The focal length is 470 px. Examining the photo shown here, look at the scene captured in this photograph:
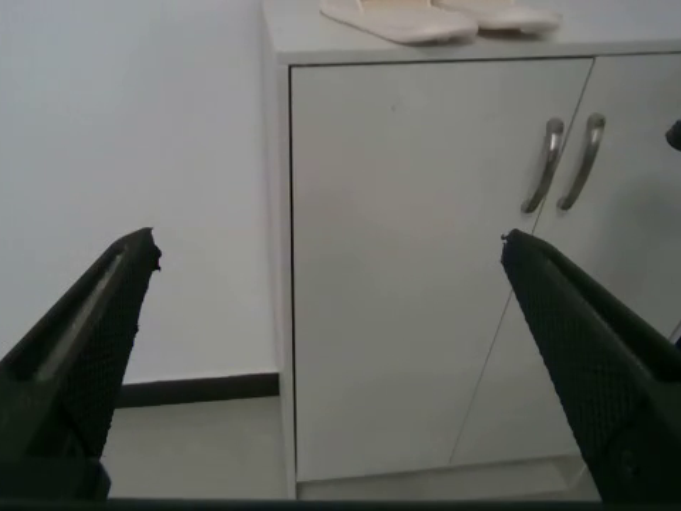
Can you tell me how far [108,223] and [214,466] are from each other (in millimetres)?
432

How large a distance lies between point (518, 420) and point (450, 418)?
10.5 cm

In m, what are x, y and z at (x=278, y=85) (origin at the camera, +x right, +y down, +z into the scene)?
(-0.042, -0.112, 0.302)

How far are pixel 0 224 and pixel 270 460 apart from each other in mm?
544

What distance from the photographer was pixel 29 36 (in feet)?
1.519

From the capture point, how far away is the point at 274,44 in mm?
298

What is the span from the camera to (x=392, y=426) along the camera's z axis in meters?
0.596

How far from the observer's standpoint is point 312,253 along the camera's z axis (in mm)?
389

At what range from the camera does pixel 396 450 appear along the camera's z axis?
25.11 inches

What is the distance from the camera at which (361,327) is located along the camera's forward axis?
1.516 ft

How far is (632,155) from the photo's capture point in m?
0.408

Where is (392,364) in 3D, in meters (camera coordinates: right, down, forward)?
(0.055, 0.120, 0.513)

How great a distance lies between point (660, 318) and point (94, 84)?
27.37 inches

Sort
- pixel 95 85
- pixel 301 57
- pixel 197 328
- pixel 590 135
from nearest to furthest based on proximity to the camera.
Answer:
pixel 301 57, pixel 590 135, pixel 95 85, pixel 197 328

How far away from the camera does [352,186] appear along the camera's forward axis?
14.23 inches

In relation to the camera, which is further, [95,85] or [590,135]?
[95,85]

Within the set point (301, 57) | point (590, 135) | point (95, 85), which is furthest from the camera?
point (95, 85)

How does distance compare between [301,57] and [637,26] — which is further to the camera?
[637,26]

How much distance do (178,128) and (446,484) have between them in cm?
68.4

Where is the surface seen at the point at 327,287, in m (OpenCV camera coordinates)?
(-0.014, 0.029, 0.417)

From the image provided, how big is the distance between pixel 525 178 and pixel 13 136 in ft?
1.845

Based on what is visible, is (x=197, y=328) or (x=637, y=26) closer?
(x=637, y=26)

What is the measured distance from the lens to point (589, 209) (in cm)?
43.2
